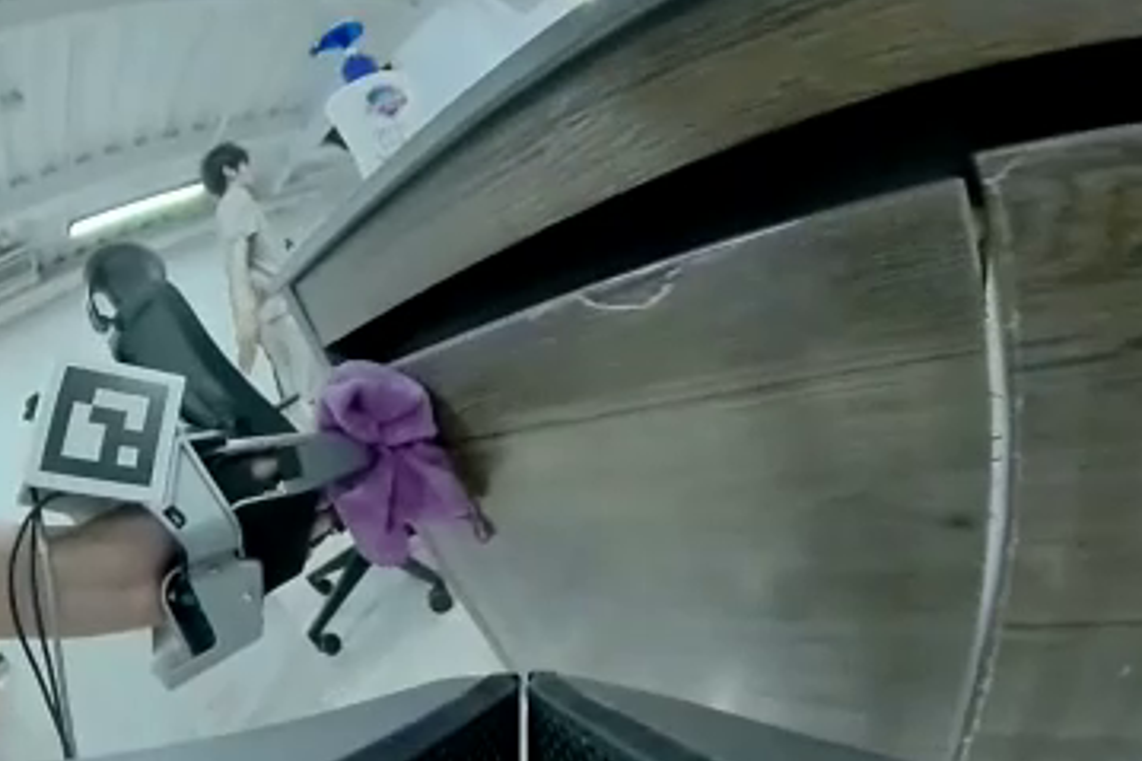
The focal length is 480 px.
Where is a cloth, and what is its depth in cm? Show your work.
Position in the image: (392, 460)
Edges: (341, 363), (419, 537)
Size in the image = √((419 − 341)² + (537 − 363)²) = 191 px
True size ≈ 12.9 cm
Distance from the camera = focal length × true size / size in the image = 480 × 12.9 / 191 = 32.4 cm
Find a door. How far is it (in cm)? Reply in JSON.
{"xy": [774, 460], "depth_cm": 19.2}
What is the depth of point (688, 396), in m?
0.200
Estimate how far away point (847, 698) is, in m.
0.231
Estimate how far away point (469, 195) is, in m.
0.207
